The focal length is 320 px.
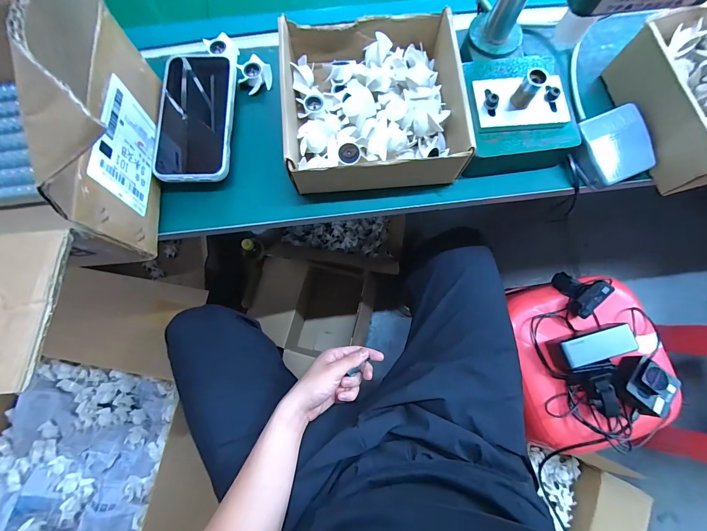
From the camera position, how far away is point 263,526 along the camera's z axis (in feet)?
1.24

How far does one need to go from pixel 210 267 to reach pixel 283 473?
628 millimetres

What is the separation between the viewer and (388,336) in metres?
1.05

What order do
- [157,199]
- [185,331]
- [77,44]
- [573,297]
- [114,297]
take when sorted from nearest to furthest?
1. [77,44]
2. [157,199]
3. [185,331]
4. [573,297]
5. [114,297]

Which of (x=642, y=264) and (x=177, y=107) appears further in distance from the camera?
(x=642, y=264)

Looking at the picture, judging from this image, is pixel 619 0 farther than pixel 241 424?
No

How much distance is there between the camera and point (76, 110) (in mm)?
182

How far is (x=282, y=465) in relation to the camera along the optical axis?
0.41 meters

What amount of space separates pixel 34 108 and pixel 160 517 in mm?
770

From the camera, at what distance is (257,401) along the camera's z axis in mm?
488

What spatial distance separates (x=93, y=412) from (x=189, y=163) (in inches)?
24.50

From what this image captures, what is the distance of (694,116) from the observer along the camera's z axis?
33.0 cm

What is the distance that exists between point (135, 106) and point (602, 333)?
75.7cm

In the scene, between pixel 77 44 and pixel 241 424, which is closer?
pixel 77 44

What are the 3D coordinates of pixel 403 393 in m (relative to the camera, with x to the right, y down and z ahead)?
(0.074, 0.189, 0.466)

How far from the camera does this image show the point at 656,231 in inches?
36.58

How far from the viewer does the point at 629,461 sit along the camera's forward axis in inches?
39.23

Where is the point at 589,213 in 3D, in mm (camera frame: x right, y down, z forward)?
(781, -171, 1038)

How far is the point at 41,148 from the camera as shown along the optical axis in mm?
190

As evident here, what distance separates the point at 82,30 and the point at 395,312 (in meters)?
0.95

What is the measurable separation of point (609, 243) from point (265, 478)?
118.6 cm

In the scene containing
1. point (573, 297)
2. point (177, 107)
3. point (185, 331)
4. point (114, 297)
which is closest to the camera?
point (177, 107)

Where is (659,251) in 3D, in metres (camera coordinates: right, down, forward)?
(0.915, -0.041, 0.939)
